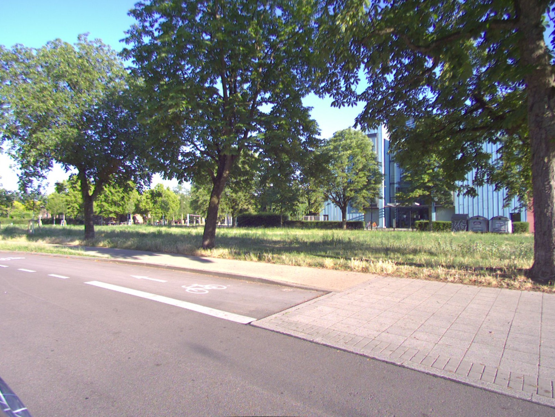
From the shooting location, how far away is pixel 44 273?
29.9ft

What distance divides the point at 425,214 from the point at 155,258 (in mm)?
50998

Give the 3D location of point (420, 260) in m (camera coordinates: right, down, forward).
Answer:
(3.91, 1.37, 9.59)

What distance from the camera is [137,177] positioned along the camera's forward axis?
19.2 metres

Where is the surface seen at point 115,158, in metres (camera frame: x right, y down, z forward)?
(-8.79, -2.64, 18.46)

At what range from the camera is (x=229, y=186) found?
16.1 m

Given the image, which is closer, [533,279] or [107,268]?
[533,279]

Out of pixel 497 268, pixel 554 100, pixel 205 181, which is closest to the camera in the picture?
pixel 554 100

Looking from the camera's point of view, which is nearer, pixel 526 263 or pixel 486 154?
pixel 526 263

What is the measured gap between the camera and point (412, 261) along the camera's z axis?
940 cm

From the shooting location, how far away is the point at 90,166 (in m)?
18.5

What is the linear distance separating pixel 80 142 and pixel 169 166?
17.0 feet

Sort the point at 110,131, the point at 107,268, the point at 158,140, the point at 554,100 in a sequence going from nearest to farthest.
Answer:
the point at 554,100
the point at 107,268
the point at 158,140
the point at 110,131

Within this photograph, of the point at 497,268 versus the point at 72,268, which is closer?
the point at 497,268

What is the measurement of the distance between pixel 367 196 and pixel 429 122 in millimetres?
23240

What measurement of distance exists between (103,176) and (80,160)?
2754 mm

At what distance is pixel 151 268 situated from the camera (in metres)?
9.83

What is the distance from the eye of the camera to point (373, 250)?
12.7 metres

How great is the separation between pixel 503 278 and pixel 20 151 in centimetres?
2048

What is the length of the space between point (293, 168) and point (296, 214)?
37822mm

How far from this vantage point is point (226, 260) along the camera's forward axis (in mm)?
10743

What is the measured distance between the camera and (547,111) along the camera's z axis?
6623 millimetres

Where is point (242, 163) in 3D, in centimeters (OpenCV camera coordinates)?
(-151, -191, 1499)
